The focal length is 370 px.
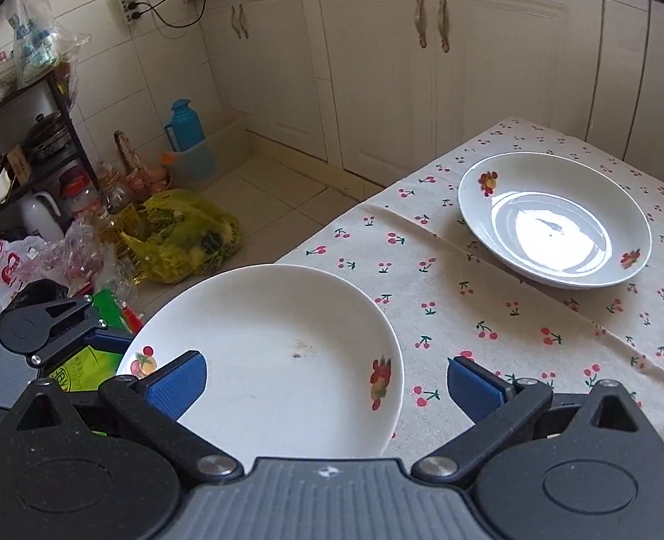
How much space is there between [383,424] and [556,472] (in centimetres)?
13.4

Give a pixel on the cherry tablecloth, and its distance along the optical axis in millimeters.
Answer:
(442, 287), 270 millimeters

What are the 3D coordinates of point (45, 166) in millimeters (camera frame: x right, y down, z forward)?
(-1061, -382, 1052)

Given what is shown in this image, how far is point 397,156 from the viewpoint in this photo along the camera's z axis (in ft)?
3.37

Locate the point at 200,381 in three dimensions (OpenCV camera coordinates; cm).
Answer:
(-4.6, 3.9, 12.3)

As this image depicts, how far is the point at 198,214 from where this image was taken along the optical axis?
106.5cm

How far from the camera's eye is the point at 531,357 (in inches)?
8.50

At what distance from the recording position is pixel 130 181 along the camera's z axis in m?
1.28

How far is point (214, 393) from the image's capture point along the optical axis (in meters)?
0.23

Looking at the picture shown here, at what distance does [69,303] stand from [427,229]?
0.30 meters

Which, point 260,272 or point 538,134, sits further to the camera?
point 538,134

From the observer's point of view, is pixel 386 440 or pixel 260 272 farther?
pixel 260 272

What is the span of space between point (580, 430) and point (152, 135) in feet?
5.95

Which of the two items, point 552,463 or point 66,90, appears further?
point 66,90

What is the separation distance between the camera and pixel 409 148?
3.202 feet

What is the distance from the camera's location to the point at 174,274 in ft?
3.51

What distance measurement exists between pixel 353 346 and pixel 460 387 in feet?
0.38

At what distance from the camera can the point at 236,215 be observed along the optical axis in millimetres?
1345
